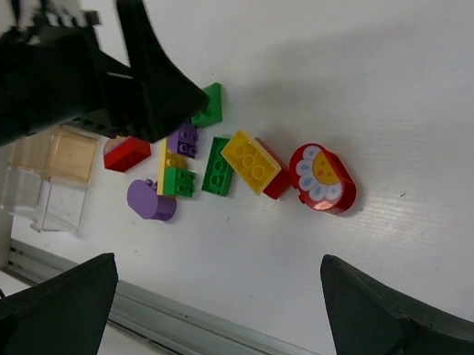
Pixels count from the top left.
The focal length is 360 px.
- Which way is the red base brick @ column 276, row 185 from the gripper, left or right?
- Right
- Which direction, left or right, aligns the end effector with the yellow brick @ column 251, row 160?
- Right
- How far does the hand have to reach forward to get level with the red base brick @ column 276, row 185? Report lengths in cm. Round it.
- 16cm
- How far in front of the end effector tip, along its axis, is the yellow brick @ column 251, row 160? Report lengths in cm. Round it.
- 18cm
